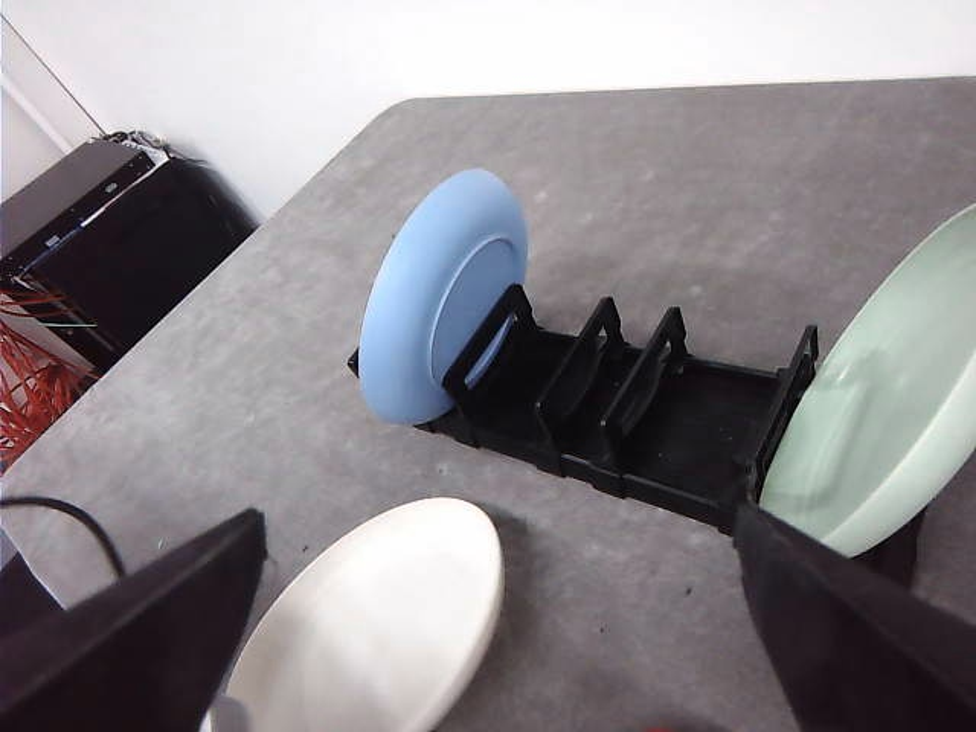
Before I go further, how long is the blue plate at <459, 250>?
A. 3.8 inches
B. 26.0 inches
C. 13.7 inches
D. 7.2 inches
D
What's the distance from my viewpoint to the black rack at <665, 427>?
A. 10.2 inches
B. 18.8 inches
B
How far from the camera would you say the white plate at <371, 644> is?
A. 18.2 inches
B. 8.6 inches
A
